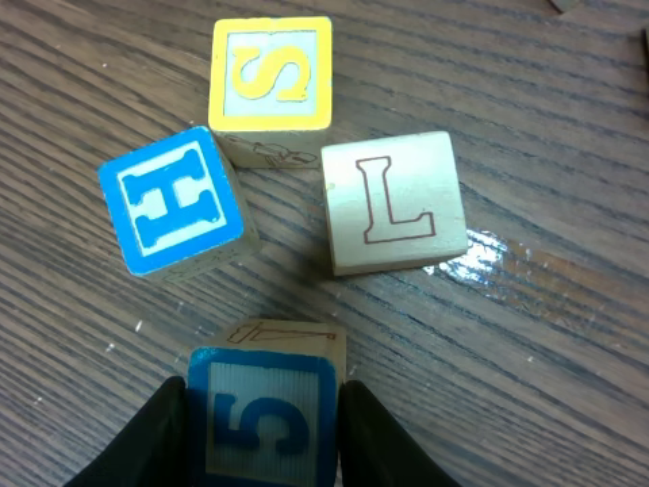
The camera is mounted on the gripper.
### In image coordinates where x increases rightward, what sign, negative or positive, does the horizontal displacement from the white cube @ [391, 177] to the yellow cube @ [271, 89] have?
negative

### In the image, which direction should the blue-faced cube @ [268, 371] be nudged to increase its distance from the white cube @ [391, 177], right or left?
left

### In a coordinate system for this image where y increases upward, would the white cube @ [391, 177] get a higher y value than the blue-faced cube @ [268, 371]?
yes

